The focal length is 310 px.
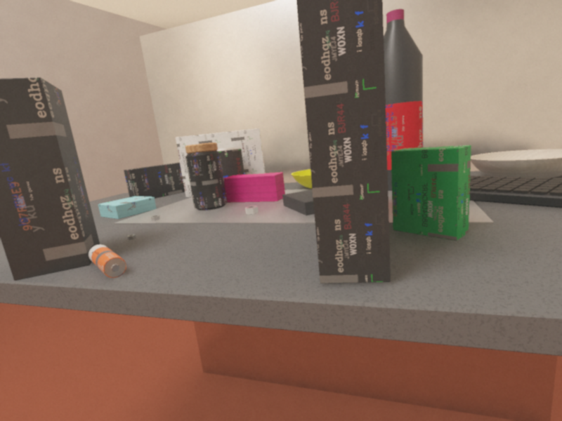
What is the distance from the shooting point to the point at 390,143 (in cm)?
55.6

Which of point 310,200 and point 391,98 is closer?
point 310,200

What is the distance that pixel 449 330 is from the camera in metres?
0.199

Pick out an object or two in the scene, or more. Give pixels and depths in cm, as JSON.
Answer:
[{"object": "box", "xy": [431, 191], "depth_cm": 31.3}, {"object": "bowl", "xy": [520, 165], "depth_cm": 51.0}, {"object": "jar", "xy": [206, 176], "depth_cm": 56.2}, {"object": "battery", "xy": [107, 261], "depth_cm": 30.0}]

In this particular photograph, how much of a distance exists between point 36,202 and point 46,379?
5.692ft

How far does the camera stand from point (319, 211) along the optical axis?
0.230 metres

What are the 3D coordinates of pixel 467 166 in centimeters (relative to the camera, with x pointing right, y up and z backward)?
(18.3, 4.3, -30.2)

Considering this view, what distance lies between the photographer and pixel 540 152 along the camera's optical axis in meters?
0.616

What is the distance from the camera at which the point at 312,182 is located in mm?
225

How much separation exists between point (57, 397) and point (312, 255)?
1716mm

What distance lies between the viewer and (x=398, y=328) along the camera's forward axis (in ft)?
0.687

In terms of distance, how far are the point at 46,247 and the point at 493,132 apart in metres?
1.058

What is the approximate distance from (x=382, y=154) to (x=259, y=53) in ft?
3.131

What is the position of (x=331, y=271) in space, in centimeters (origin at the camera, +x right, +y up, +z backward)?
(3.9, -4.8, -24.0)

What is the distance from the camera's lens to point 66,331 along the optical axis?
6.379 ft

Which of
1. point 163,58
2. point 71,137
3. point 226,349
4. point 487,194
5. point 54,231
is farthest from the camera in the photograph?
point 226,349

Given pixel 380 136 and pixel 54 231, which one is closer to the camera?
pixel 380 136

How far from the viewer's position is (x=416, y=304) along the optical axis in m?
0.205
